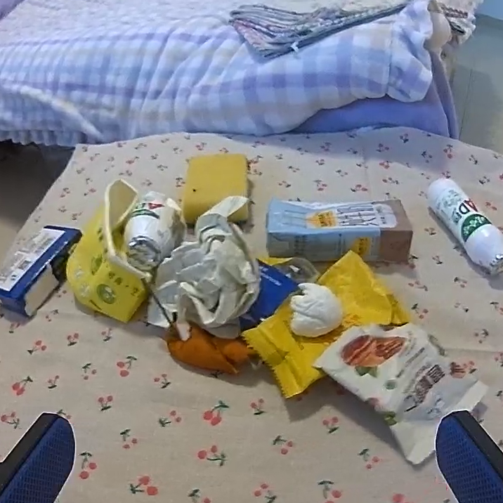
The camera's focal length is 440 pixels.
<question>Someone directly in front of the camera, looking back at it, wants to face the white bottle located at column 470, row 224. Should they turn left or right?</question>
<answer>left</answer>
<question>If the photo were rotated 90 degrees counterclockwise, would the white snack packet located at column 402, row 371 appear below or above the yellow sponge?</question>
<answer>above</answer>
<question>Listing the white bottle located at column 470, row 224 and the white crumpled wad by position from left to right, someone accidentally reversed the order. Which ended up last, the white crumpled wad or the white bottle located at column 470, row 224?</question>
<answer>the white crumpled wad</answer>
